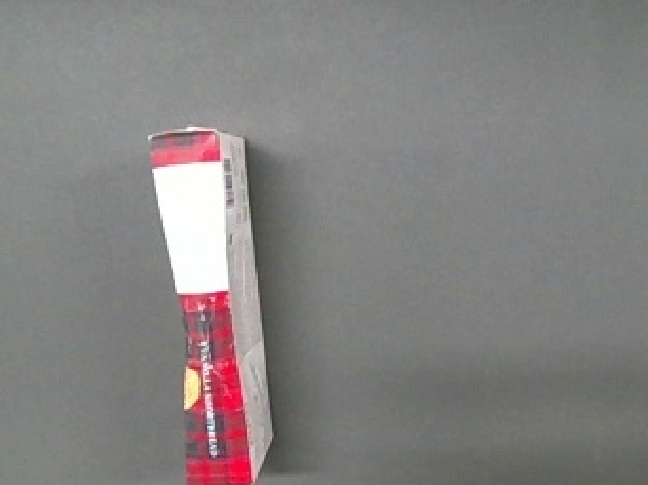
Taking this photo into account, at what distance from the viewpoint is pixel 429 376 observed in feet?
1.755

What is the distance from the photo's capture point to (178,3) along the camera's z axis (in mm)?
518

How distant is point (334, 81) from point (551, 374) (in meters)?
0.236

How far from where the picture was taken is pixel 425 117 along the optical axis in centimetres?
51.6

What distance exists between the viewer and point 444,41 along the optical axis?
511 millimetres

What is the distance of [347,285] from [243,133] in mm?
116

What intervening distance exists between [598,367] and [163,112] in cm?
32.6

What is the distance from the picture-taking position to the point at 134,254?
53.6 centimetres

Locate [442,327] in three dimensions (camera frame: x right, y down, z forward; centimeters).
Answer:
(7.8, 5.6, 53.1)

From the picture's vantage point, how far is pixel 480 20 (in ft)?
1.669

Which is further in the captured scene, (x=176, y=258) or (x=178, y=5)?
(x=178, y=5)

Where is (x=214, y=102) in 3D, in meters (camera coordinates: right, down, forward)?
(-0.067, -0.086, 0.522)

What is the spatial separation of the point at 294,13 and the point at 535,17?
14.7 centimetres

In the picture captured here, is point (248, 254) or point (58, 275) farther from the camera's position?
point (58, 275)

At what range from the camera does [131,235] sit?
0.535m

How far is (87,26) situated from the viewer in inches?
20.59

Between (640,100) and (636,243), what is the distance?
9.0 cm

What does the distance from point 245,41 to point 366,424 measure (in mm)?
258

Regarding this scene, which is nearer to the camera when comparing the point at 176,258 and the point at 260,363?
the point at 176,258

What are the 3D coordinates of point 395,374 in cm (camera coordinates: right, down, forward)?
(4.8, 8.8, 53.6)

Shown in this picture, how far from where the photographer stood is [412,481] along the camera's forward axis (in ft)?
1.786
